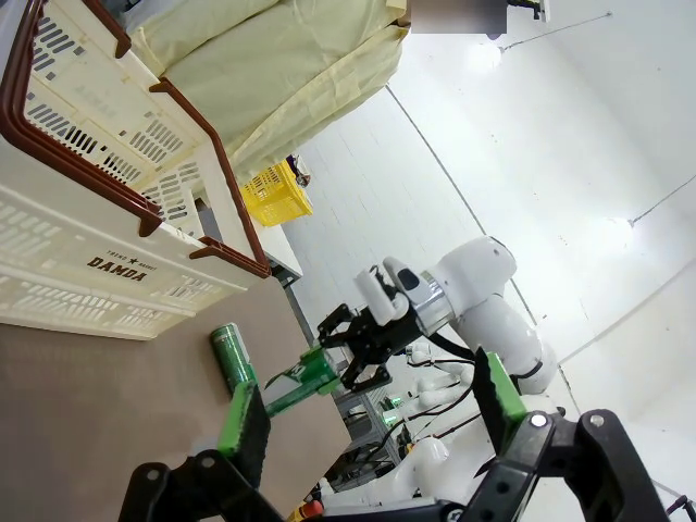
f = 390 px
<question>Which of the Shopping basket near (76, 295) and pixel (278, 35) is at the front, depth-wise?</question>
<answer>Shopping basket near (76, 295)</answer>
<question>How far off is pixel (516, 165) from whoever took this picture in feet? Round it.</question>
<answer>14</answer>
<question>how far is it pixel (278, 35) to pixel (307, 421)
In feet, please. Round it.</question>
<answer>3</answer>
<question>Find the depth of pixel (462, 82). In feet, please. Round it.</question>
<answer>15</answer>
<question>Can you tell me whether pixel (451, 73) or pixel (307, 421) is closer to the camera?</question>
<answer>pixel (307, 421)</answer>
